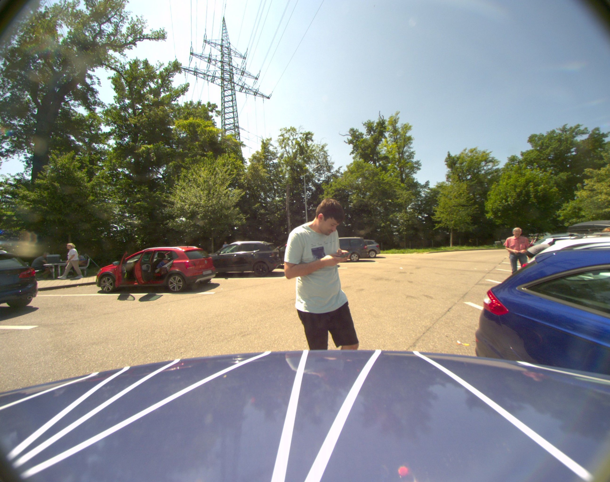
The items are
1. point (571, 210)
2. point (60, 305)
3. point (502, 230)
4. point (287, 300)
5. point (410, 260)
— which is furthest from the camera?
point (502, 230)

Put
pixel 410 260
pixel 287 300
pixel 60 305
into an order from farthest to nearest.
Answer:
pixel 410 260 > pixel 60 305 > pixel 287 300

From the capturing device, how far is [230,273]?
955cm

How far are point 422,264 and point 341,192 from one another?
15.1 metres

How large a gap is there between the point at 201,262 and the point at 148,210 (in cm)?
1747

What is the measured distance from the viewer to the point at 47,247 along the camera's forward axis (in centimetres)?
1625

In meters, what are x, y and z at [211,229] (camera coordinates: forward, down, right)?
(17.35, -1.09, -7.66)

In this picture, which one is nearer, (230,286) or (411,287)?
(411,287)

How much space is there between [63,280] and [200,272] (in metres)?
7.61

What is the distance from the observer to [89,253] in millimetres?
18223

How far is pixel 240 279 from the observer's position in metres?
9.84

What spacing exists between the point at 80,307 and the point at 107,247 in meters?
17.0

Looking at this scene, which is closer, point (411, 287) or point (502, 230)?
point (411, 287)

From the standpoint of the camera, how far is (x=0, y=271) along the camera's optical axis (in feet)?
17.8

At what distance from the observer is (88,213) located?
12165mm

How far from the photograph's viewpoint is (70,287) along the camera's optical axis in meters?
8.32

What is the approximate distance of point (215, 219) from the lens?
1623 centimetres

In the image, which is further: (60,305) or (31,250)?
(31,250)

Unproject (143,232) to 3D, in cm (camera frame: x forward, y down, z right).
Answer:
(1948, -97, -1483)

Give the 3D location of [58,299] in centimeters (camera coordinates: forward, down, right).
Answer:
(705, 185, -814)

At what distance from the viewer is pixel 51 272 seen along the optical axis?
968cm

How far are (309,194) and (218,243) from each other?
14.5 m

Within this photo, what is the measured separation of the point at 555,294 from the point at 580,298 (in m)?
0.11
